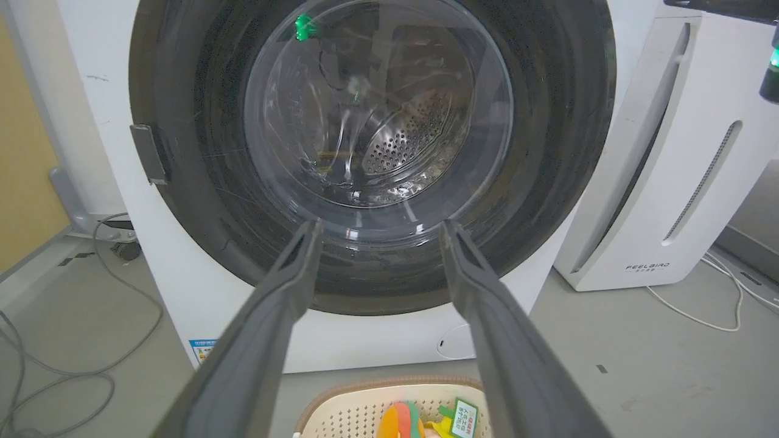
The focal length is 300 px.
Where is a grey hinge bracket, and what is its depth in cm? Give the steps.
Position in the image: (150, 151)
Edge pixels: (139, 124), (158, 185)
Size in pixels = √((158 - 139)² + (185 - 124)²) = 64 px
Physical size ≈ 6.1 cm
Depth = focal length · physical size / size in pixels = 300 · 6.1 / 64 = 28.6 cm
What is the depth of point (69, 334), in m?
0.62
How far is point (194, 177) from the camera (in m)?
0.32
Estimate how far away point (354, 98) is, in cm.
36.1
